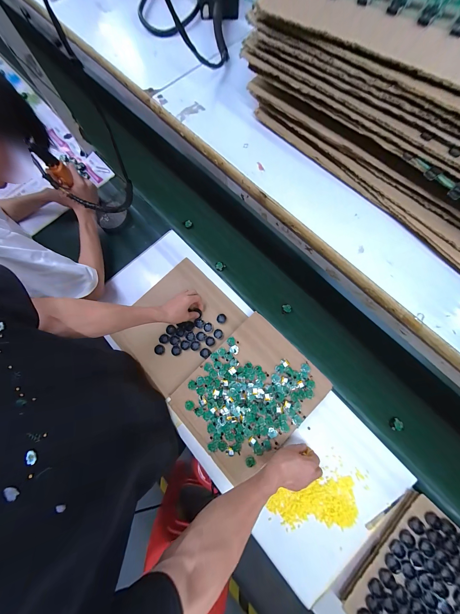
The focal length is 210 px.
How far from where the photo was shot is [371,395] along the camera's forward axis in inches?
23.43

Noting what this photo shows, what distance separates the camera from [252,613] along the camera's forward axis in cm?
99.5

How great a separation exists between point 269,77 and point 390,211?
0.609ft

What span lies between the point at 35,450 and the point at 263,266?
2.078 feet

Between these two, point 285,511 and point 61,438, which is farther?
point 285,511

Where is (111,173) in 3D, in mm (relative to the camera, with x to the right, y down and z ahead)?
(-441, -497, 773)

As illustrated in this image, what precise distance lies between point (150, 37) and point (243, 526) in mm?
779

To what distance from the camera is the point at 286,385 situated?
0.564 meters

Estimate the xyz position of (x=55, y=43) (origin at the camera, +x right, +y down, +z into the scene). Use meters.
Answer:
(-0.322, -0.488, 0.385)

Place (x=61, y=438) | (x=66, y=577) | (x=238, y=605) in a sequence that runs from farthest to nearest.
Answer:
(x=238, y=605)
(x=61, y=438)
(x=66, y=577)

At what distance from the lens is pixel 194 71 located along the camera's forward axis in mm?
290

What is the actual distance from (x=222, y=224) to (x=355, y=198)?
56.1cm

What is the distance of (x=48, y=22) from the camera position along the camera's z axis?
0.347 metres

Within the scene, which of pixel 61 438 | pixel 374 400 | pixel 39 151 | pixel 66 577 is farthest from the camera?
pixel 374 400

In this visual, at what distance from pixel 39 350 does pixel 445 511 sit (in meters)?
0.890

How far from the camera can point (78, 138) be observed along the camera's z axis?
0.741 meters

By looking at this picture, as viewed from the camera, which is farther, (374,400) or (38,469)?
(374,400)

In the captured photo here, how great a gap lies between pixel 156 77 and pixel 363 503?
3.400 feet

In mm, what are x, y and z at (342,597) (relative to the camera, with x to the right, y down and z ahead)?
(251, 651, 467)

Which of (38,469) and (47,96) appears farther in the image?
(47,96)

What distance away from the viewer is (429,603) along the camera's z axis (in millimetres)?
443

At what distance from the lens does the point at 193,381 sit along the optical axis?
578 millimetres

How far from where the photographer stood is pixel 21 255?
0.435 metres
